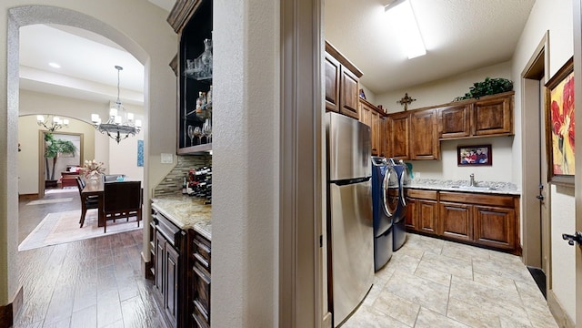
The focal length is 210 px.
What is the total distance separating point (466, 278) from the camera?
219cm

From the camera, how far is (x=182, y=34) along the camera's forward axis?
207 cm

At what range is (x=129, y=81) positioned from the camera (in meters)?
5.22

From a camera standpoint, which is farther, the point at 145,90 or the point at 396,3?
the point at 145,90

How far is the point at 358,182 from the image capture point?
1.81m

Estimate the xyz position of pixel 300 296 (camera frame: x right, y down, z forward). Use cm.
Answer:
(4, 49, 76)

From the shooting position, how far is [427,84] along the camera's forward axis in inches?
157

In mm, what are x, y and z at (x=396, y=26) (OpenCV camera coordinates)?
(1224, -1581, 2393)

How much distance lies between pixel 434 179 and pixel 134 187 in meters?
5.62

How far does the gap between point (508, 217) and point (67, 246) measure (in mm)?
6096

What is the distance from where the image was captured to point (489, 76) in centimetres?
333

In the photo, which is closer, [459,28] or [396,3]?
[396,3]

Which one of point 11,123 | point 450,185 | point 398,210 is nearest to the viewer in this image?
point 11,123

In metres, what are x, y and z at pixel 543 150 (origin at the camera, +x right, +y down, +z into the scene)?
(2.63, -0.14, 2.16)

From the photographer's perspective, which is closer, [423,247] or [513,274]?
[513,274]

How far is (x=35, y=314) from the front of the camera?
5.49 feet

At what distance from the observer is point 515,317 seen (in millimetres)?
1636

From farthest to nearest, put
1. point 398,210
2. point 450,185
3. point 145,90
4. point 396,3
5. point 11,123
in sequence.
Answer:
point 450,185
point 398,210
point 145,90
point 396,3
point 11,123

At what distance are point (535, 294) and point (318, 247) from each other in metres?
2.48

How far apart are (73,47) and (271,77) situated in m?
5.04

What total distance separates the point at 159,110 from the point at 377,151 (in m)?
3.39

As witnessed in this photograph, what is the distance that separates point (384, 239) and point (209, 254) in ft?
6.88

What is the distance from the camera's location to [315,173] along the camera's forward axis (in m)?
0.84
